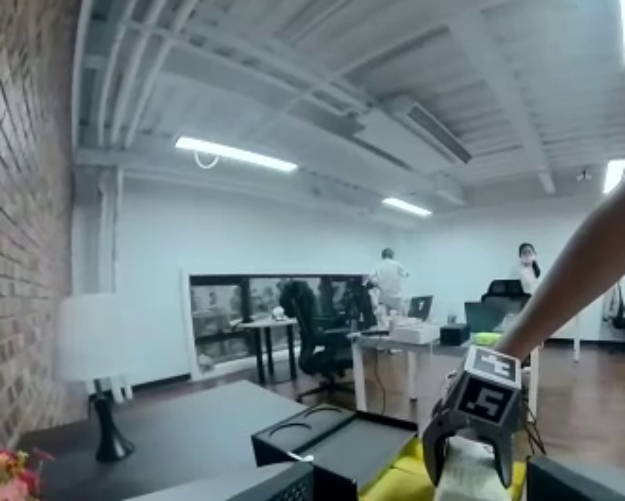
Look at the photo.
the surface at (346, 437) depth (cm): 47
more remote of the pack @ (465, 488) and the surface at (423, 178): surface at (423, 178)
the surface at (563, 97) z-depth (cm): 204
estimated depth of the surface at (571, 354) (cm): 285
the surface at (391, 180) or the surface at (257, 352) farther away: surface at (391, 180)
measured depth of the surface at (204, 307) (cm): 414
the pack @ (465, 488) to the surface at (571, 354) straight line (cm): 459
